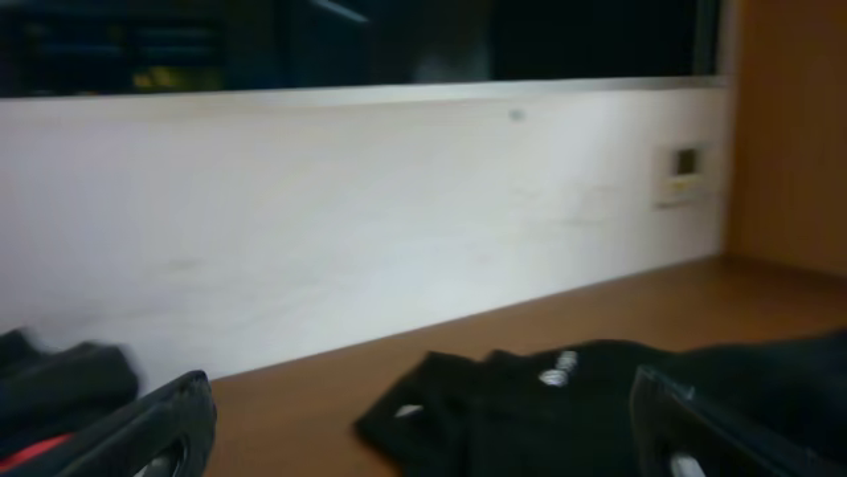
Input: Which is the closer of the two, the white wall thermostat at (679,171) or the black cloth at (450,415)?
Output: the black cloth
